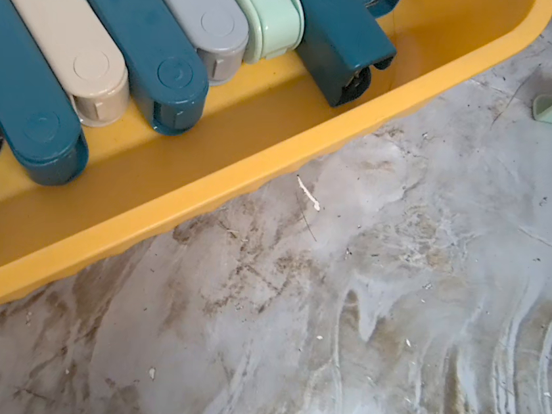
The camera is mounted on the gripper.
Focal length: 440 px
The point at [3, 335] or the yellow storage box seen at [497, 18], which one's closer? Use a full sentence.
Of the yellow storage box seen at [497, 18] and the point at [3, 335], the camera is closer to the point at [3, 335].
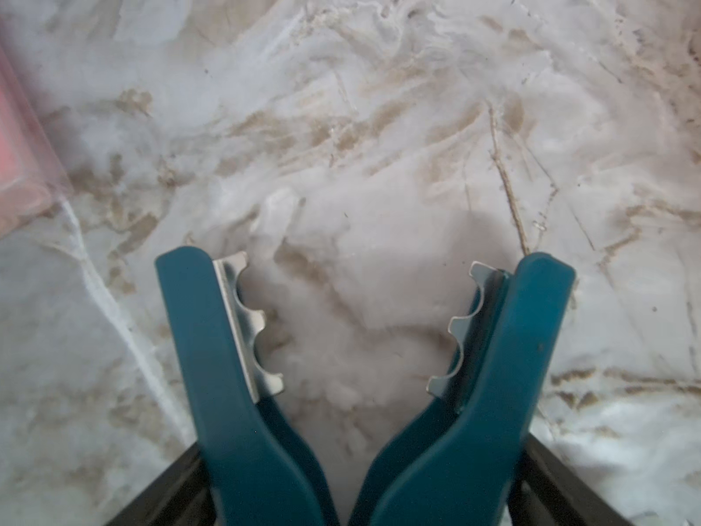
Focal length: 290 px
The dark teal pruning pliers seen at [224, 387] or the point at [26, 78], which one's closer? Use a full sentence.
Of the point at [26, 78] and the dark teal pruning pliers seen at [224, 387], the camera is closer to the dark teal pruning pliers seen at [224, 387].
